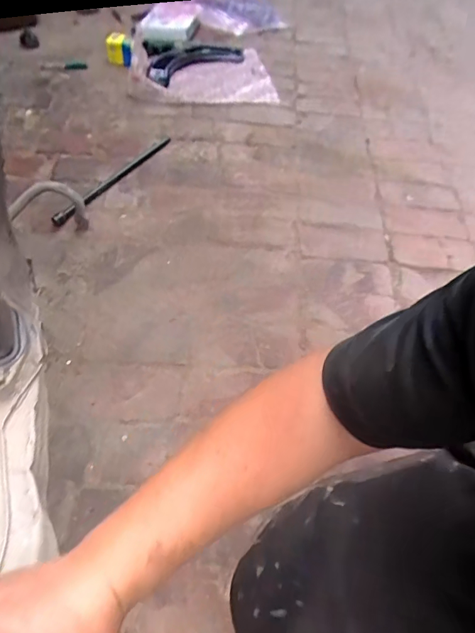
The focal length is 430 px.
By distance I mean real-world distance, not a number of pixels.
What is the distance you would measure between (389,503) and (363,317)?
586mm

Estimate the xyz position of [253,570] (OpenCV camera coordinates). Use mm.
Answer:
(18, 279, 476)

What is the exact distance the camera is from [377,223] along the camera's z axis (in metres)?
1.156

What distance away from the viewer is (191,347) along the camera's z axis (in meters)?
0.910

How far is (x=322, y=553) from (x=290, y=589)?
0.048 metres

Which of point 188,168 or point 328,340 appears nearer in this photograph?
point 328,340

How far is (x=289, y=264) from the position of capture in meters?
1.061

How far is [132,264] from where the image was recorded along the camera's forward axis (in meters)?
1.033

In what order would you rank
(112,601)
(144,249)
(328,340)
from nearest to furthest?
(112,601), (328,340), (144,249)

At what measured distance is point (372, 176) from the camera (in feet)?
4.059

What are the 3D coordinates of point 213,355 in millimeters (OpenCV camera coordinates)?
(-49, 82, 900)

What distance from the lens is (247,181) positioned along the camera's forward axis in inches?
48.61

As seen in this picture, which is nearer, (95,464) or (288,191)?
(95,464)

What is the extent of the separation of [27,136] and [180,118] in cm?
43.4

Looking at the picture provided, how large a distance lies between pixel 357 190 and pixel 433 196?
0.683ft

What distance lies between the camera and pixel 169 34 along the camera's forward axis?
1.391m

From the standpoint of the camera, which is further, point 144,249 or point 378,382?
point 144,249

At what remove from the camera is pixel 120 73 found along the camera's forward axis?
1406mm

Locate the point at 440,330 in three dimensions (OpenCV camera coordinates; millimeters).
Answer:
(128, 9, 273)

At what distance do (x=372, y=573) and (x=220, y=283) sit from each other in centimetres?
69.7

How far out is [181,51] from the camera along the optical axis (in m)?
1.403

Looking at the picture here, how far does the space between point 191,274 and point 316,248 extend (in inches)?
13.05

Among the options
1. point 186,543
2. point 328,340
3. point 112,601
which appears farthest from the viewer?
point 328,340
